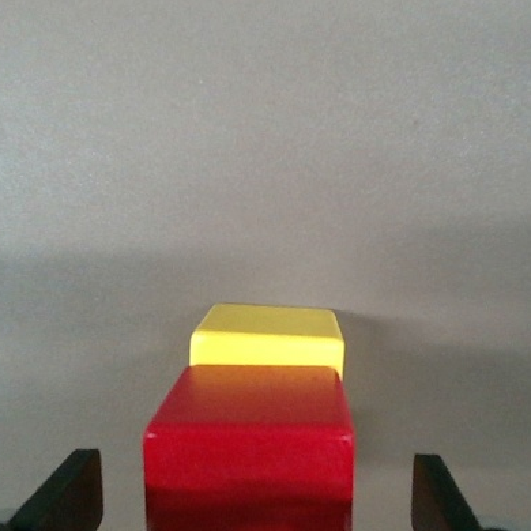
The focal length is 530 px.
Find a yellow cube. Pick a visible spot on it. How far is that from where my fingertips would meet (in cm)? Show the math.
Where the fingertips would meet: pixel (258, 485), depth: about 16.4 cm
Yellow cube: pixel (237, 334), depth: about 17.4 cm
Ahead = object depth - fingertip depth = 17.4 - 16.4 = 1.0 cm
Right of the fingertips: about -0.7 cm
Down from the fingertips: about -4.7 cm
Straight-line distance = sqrt(ahead^2 + right^2 + down^2) = sqrt(1.0^2 + (-0.7)^2 + (-4.7)^2) = 4.9 cm
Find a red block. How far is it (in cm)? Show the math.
Location: (249, 444)
Edge pixels: (146, 486), (351, 486)
Apparent size = 351 - 146 = 205 px
Actual size: about 5.0 cm
Depth = focal length * actual size / apparent size = 530 * 5.0 / 205 = 12.9 cm
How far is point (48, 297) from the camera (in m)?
0.22
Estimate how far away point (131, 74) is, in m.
0.21
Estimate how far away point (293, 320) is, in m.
0.20
